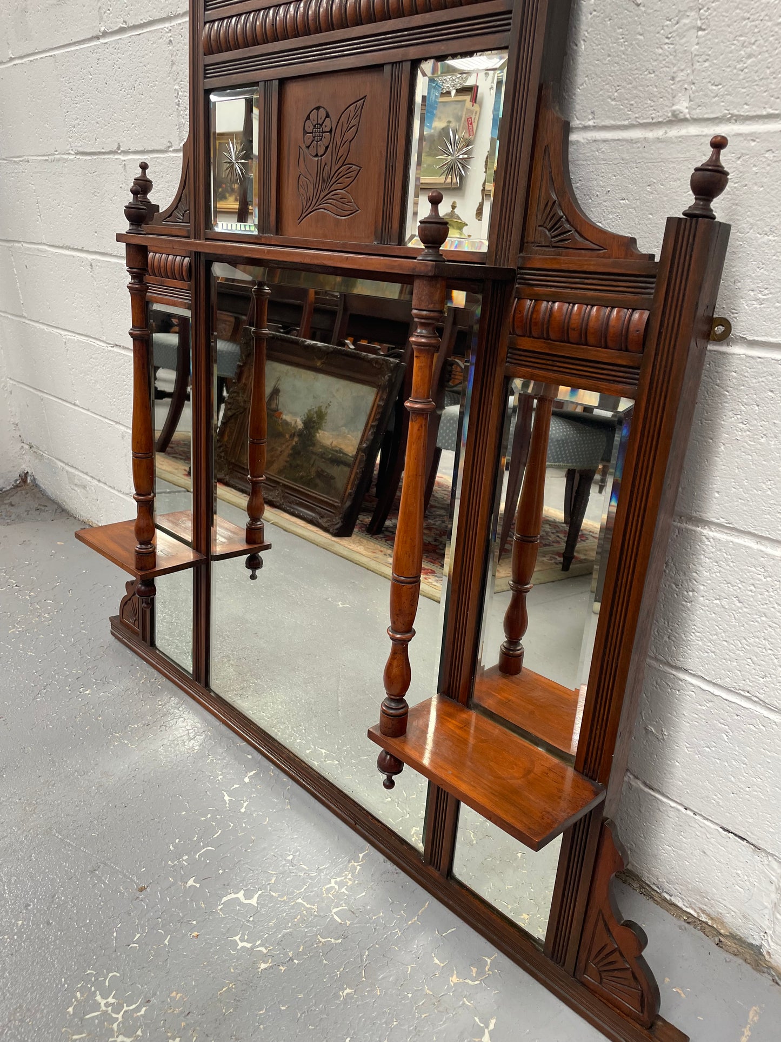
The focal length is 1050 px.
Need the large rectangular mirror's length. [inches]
27.2 inches.
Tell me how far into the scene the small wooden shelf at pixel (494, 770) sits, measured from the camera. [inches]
44.2 inches.
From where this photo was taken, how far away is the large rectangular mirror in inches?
55.2 inches.
